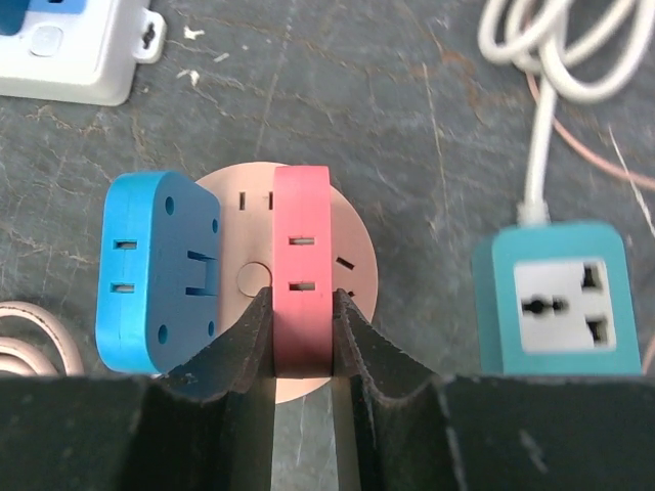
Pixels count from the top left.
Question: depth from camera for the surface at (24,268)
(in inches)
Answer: That's 8.7 inches.

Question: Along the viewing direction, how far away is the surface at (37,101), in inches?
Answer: It's 9.1 inches away.

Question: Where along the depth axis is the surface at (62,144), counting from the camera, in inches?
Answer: It's about 9.0 inches away.

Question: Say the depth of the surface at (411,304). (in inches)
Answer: That's 8.0 inches.

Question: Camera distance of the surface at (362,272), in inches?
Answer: About 7.1 inches from the camera.

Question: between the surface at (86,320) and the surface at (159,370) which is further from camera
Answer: The surface at (86,320) is deeper.

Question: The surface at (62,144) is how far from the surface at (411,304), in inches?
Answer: roughly 7.8 inches

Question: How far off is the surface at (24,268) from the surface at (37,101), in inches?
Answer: approx 3.6 inches

